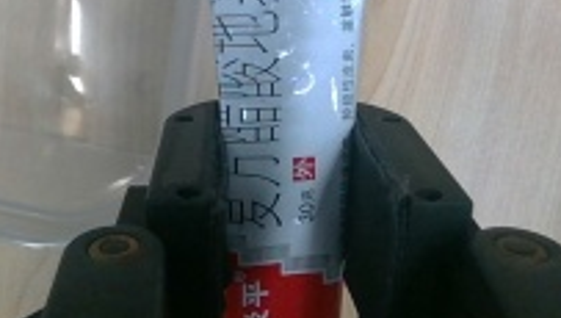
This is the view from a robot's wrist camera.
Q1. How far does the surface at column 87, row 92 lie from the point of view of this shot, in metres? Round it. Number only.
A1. 0.24

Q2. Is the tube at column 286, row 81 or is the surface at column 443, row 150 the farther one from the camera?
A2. surface at column 443, row 150

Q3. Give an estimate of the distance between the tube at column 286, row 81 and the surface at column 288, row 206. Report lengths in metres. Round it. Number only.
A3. 0.02

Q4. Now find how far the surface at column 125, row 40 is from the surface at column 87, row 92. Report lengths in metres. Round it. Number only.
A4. 0.03

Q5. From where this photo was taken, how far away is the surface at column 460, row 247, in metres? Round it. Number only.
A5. 0.08

